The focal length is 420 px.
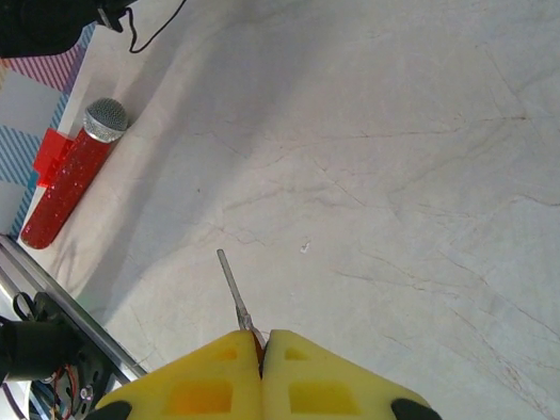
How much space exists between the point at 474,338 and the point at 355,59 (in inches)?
8.32

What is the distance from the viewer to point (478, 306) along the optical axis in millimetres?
238

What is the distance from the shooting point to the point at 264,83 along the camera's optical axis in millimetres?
378

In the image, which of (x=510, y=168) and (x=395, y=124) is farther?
(x=395, y=124)

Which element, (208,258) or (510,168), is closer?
(510,168)

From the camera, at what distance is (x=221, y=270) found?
0.36m

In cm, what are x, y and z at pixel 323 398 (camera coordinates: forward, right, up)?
(7.4, 0.7, -3.3)

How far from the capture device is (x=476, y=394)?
230 mm

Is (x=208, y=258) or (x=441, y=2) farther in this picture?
(x=208, y=258)

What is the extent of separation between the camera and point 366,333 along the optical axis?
27.1 cm

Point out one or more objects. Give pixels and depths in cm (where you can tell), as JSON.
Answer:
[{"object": "key", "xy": [234, 287]}, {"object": "table", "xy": [429, 154], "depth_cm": 27.3}]

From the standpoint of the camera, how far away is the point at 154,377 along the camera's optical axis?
0.07m

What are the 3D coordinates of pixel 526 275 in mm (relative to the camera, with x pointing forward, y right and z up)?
(228, 129, -34)

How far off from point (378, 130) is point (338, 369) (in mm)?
246

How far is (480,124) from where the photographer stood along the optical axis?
25.8 cm

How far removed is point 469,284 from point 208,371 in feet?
0.68

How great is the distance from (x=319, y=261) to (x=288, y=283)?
3.0cm

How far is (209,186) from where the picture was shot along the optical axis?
39.1 centimetres
